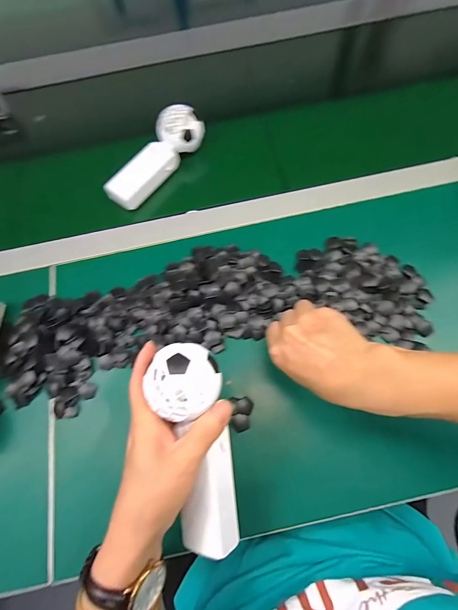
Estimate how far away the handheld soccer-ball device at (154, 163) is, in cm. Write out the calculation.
Edge pixels: (193, 108), (118, 204)
True span: about 17.5 cm
Apparent span = sqrt((193 - 118)^2 + (204 - 108)^2) = 122 px
Focal length: about 320 px
Distance = focal length * true span / apparent span = 320 * 17.5 / 122 = 45.9 cm
